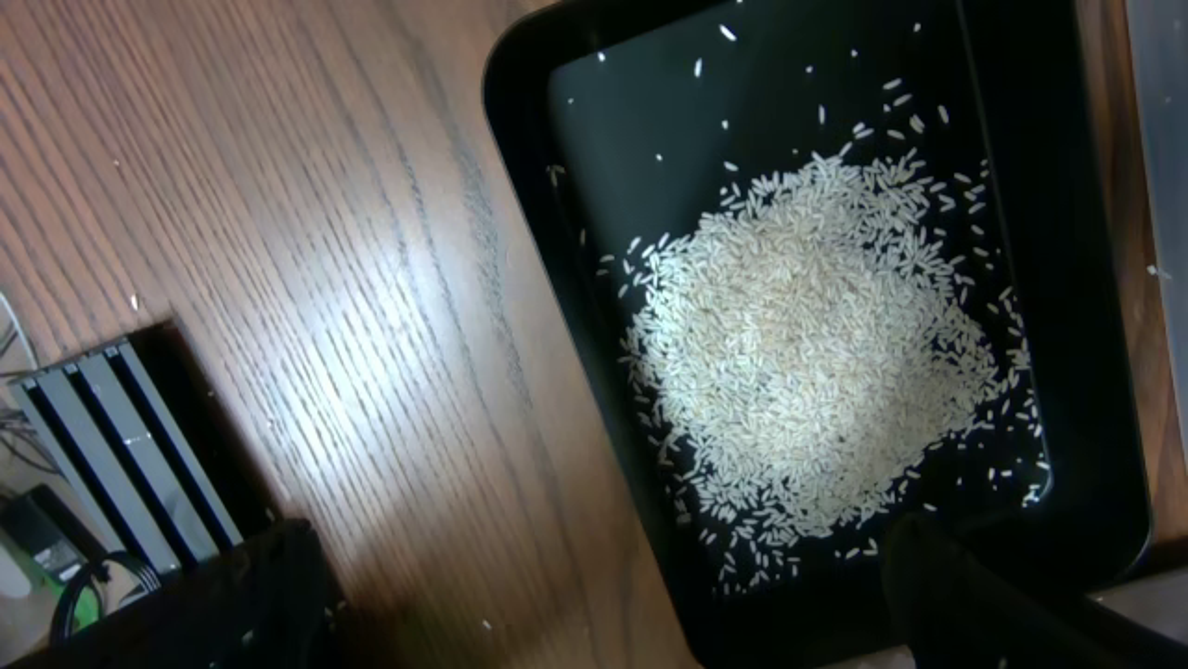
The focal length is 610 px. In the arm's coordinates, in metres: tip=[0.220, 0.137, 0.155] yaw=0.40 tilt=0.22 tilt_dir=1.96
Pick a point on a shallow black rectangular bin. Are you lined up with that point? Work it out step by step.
Shallow black rectangular bin: pixel (988, 58)
Spot straight below the gripper: (595, 326)
Offset right in the image ≈ 0.144 m
Offset up in the image ≈ 0.105 m
Image right, in the arm's axes = (cos(yaw), sin(yaw)) = (cos(0.40), sin(0.40)) = (0.921, 0.389)
Image up, in the arm's axes = (-sin(yaw), cos(yaw)) = (-0.389, 0.921)
Move = offset right × image right + offset up × image up = 0.144 × (0.921, 0.389) + 0.105 × (-0.389, 0.921) = (0.092, 0.153) m
New position = tip + move = (0.220, 0.137) + (0.092, 0.153) = (0.312, 0.290) m
Distance to move = √(0.092² + 0.153²) = 0.179 m
Lined up (within 0.02 m)? 0.179 ≥ 0.02, so no
